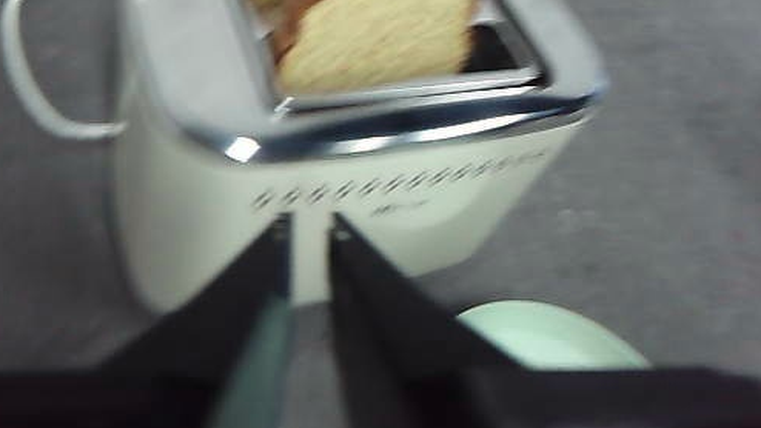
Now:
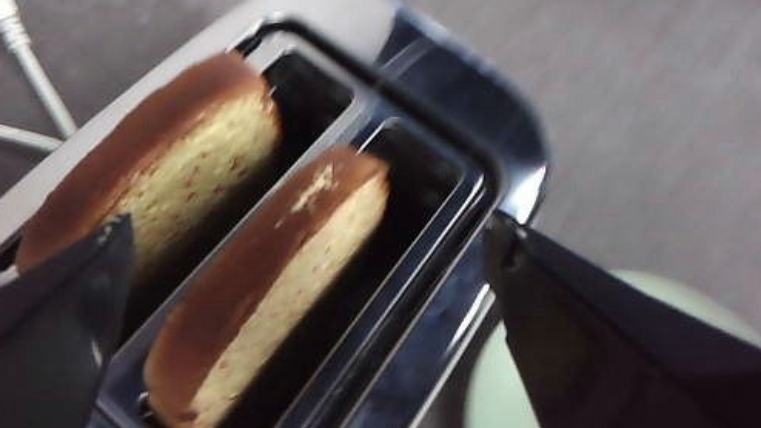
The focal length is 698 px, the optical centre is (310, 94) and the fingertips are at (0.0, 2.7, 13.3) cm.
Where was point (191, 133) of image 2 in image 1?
out of view
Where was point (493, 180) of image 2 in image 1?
[544, 79]
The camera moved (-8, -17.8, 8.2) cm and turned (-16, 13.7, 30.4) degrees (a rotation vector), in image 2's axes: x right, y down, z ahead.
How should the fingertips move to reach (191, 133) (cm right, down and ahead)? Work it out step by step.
Match in image 1: out of view, so can't triangulate
Depth by eye ≈ 23.4 cm
Right of the camera = (x − centre x) × depth / focal length = (191 − 310) × 23.4 / 698 = -4.0 cm
Down from the camera = (y − centre y) × depth / focal length = (133 − 94) × 23.4 / 698 = 1.3 cm
Offset = (right, down, depth) − fingertips = (-4.0, 1.3, 23.4) − (0.0, 2.7, 13.3) = (-4.0, -1.4, 10.1) cm
Between the fingers? no
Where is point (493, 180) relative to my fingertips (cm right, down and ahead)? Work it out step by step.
Match in image 1: (544, 79)
Lens distortion: small
With the camera's turn undone = (544, 79) rotated by (16, -13.7, -30.4) degrees = (293, -187)
Disparity in y = -187 − 180 = -367 px
Pixels from centre = -187 − 94 = -281 px
Depth = (focal length × move down − pixels from centre × move ahead) / disparity = (698 × (-17.8) − (-281) × 8.2) / (-367) = (-12424.4 − (-2304.2)) / (-367) = -10120.2 / (-367) = 27.6 cm
Right of the camera = (x − centre x) × depth / focal length = (493 − 310) × 27.6 / 698 = 7.2 cm
Down from the camera = (y − centre y) × depth / focal length = (180 − 94) × 27.6 / 698 = 3.4 cm
Offset = (right, down, depth) − fingertips = (7.2, 3.4, 27.6) − (0.0, 2.7, 13.3) = (7.2, 0.7, 14.3) cm
Between the fingers? no
